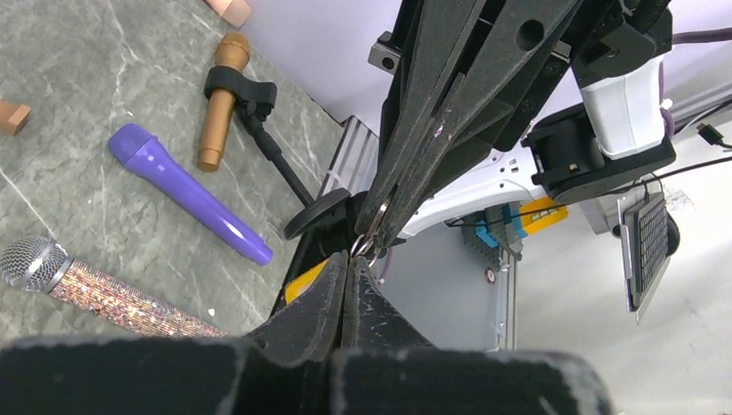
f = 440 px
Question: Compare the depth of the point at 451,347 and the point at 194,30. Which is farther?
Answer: the point at 451,347

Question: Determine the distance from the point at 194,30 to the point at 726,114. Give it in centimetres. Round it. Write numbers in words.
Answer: eighty centimetres

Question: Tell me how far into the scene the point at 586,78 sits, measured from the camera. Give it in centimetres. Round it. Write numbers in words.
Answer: thirty-one centimetres

